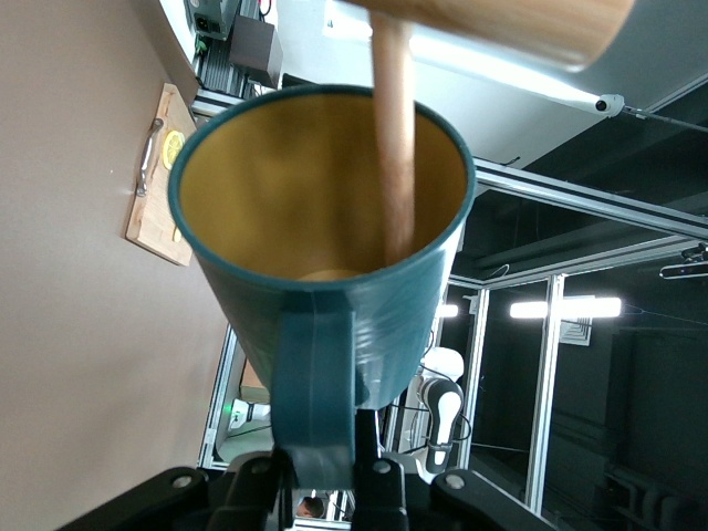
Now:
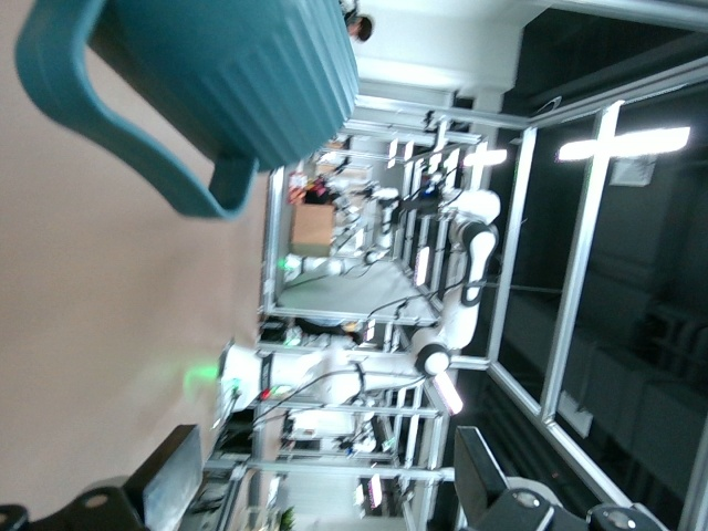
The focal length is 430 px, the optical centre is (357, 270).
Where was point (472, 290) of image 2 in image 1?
[439, 454]
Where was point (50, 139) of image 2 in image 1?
[19, 280]
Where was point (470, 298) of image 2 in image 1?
[437, 463]
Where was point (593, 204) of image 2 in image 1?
[551, 363]
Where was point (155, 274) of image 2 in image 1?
[94, 428]
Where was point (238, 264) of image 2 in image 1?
[184, 411]
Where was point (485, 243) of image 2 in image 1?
[451, 404]
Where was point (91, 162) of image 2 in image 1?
[56, 303]
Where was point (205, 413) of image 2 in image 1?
out of view
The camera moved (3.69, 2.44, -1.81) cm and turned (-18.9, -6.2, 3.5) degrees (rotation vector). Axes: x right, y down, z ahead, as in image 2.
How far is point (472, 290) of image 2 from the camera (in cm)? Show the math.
In image 1: (439, 454)
Lens distortion: small
Corrected for the turn = (439, 454) rotated by (18.9, 6.2, -3.5) degrees = (487, 298)
Disparity in x = 487 - 472 = 15 px
Pixels from centre = 487 - 357 = 130 px
Depth = (focal length * move right - pixels from centre * move ahead) / disparity = (430 * 3.69 - 130 * (-1.81)) / 15 = (1586.7 - (-235.3)) / 15 = 1822 / 15 = 121.5 cm
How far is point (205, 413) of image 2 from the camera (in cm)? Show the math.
In image 1: out of view, so can't triangulate
Estimated depth ~ 116.8 cm
